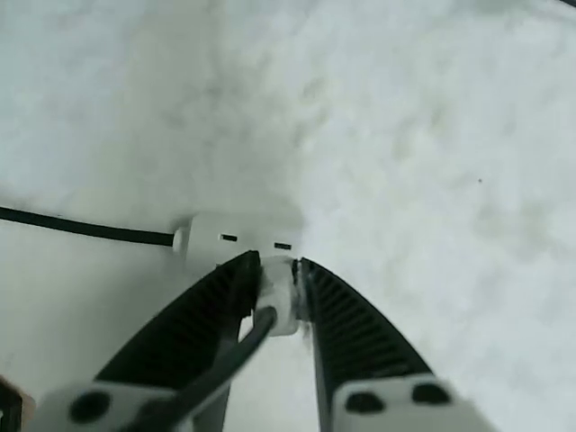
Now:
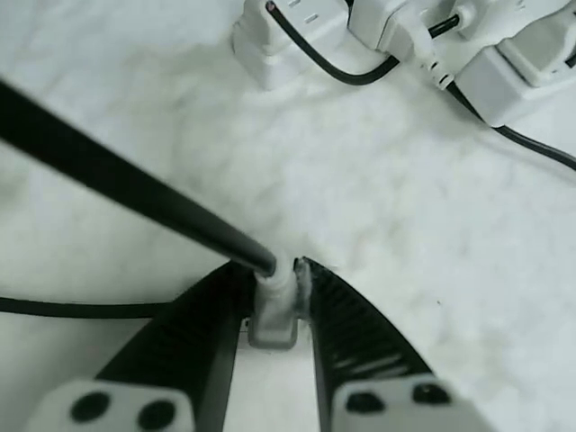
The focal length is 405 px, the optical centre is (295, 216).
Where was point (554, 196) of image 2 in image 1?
out of view
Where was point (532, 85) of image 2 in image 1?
out of view
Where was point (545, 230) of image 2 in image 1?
out of view
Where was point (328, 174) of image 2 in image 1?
[367, 63]
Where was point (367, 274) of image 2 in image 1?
[411, 162]
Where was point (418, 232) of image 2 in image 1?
[462, 114]
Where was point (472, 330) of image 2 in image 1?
[512, 204]
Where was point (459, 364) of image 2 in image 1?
[499, 235]
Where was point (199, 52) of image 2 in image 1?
out of view
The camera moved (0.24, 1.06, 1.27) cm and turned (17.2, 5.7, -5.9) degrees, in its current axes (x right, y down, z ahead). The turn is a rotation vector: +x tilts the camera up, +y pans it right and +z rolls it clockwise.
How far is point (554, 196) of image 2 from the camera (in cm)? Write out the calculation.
In image 1: out of view, so can't triangulate
Estimated depth ≈ 18.5 cm
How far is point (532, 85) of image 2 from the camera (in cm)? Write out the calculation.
In image 1: out of view, so can't triangulate
Estimated depth ≈ 15.9 cm
